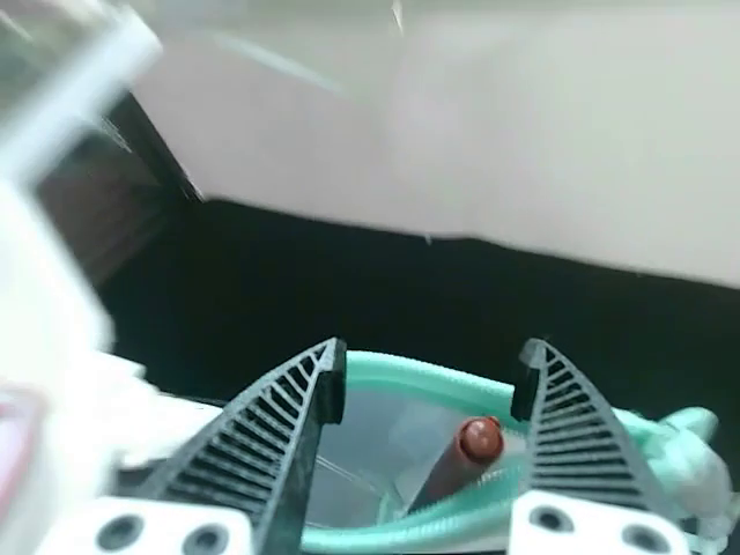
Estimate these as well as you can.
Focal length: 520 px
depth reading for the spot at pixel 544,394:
4.4 inches.
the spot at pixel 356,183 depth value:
20.3 inches.
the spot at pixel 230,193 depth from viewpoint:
25.7 inches.
